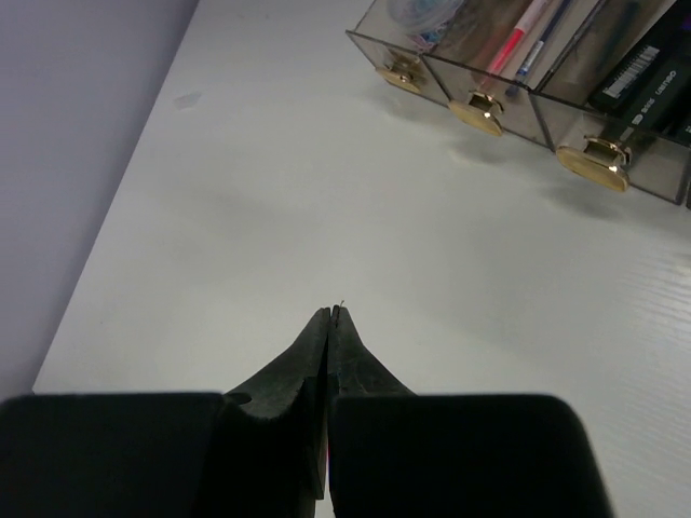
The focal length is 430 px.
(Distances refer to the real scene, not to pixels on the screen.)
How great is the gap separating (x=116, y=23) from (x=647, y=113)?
0.632m

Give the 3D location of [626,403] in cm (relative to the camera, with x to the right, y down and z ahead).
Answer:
(14.1, 7.1, 21.3)

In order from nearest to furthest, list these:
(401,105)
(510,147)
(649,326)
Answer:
1. (649,326)
2. (510,147)
3. (401,105)

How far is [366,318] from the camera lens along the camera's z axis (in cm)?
31.2

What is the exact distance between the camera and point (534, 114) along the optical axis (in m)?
0.238

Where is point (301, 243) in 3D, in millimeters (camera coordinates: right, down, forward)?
(-39, -16, 369)

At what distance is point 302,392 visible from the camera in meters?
0.077

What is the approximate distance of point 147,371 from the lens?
0.445 m

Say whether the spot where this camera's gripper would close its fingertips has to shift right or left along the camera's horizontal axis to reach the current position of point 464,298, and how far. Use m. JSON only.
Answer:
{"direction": "right", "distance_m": 0.081}

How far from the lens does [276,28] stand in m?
0.482

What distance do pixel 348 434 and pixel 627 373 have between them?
238 mm

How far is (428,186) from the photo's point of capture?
31.4cm

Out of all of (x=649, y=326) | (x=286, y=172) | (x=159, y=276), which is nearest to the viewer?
(x=649, y=326)

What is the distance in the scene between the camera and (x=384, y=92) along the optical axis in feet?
1.193

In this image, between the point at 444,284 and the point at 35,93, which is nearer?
the point at 444,284

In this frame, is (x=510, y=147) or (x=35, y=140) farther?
(x=35, y=140)

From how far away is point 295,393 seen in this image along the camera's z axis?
0.251 feet

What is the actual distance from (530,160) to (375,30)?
14.6cm

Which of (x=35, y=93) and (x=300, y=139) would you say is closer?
(x=300, y=139)

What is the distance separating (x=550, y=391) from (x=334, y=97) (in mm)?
304

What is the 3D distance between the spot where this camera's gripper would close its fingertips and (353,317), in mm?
172

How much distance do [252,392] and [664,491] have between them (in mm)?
220

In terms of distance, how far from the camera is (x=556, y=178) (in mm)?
264

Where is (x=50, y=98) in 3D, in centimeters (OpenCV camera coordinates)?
(-37.9, -20.8, 53.8)

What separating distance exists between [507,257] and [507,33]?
0.533ft

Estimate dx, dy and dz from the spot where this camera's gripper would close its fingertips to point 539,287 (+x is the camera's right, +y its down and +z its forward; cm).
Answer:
(11.9, -0.4, 10.3)

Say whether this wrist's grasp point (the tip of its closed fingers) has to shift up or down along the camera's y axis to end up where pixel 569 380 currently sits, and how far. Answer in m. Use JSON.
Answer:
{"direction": "down", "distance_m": 0.045}
